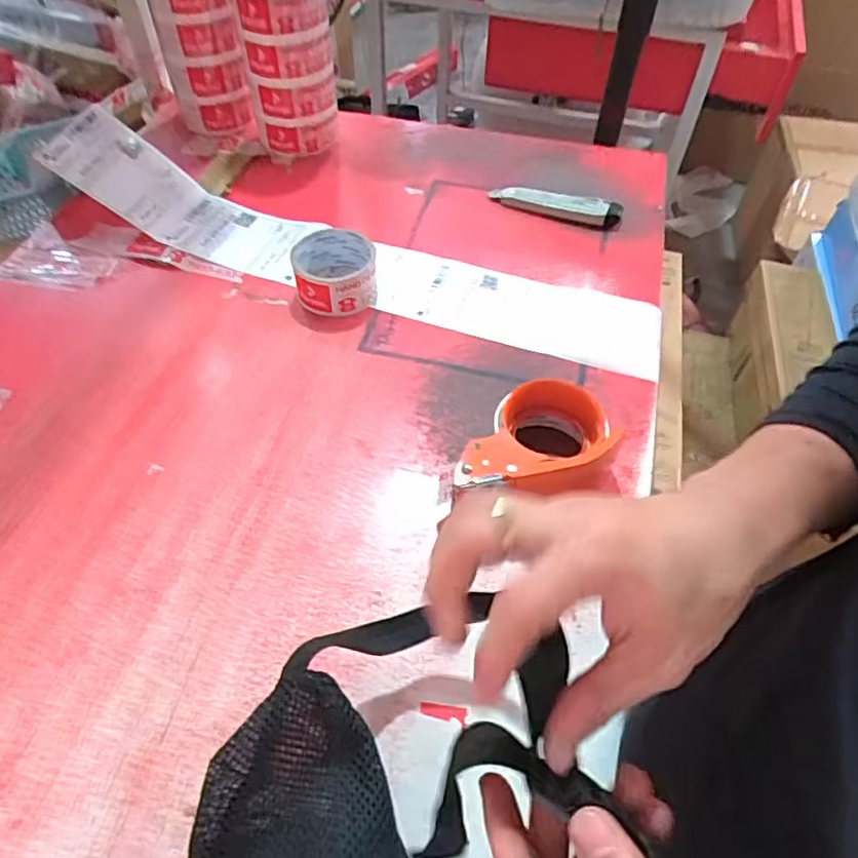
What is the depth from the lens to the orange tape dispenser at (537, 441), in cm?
51.0
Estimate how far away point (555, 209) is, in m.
0.731
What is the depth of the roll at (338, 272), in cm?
64.5
